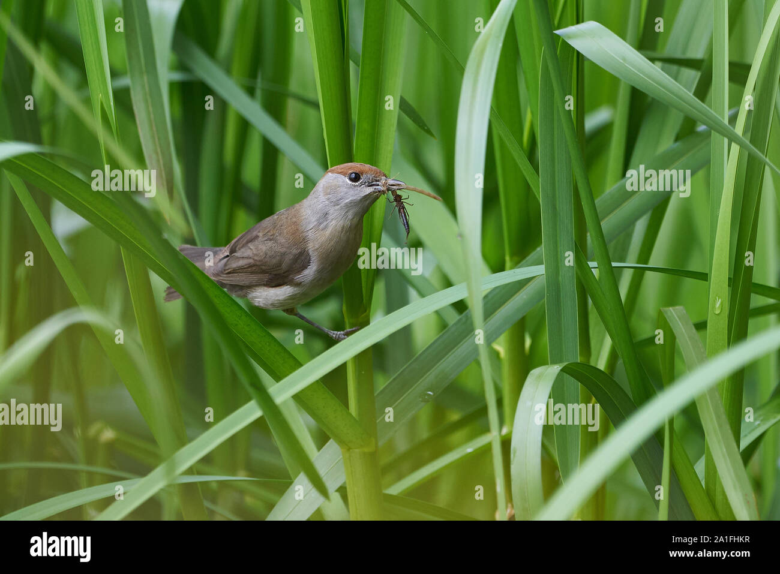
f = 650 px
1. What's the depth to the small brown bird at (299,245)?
0.345 m
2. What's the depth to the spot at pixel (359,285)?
0.320 m
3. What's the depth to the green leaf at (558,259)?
0.282 m
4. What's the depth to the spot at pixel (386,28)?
0.297 m
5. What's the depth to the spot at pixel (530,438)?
0.248 m
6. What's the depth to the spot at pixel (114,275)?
0.403 m
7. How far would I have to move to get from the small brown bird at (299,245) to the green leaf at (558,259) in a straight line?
0.138 m
